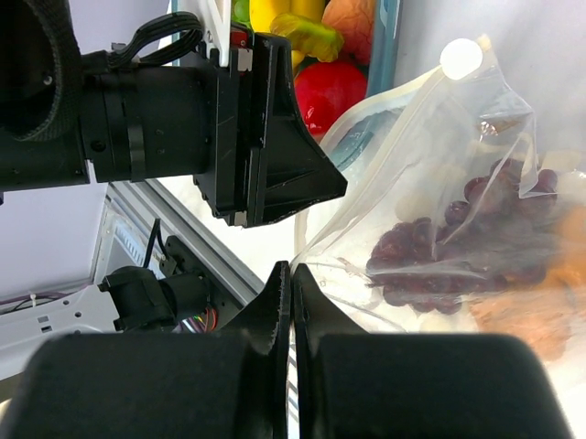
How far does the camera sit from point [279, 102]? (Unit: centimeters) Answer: The camera is 17.9 cm from point [279, 102].
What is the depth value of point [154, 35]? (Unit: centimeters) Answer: I'd estimate 16.0 cm.
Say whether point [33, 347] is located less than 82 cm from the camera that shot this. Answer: Yep.
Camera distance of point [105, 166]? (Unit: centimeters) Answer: 16.1 cm from the camera.
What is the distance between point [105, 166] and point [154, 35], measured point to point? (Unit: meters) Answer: Best guess: 0.063 m.
